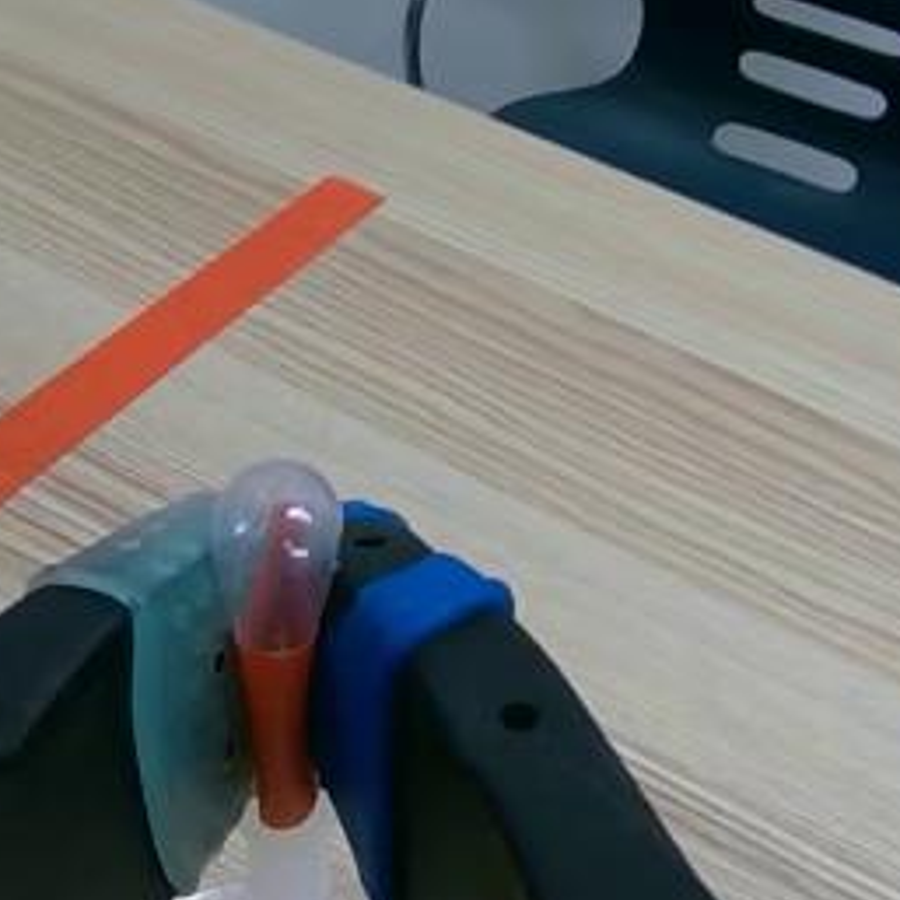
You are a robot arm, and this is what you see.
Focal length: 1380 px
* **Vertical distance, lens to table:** 8.7 inches
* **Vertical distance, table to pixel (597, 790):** 6.0 inches
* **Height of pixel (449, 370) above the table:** 0.0 inches
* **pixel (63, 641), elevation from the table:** 5.6 inches
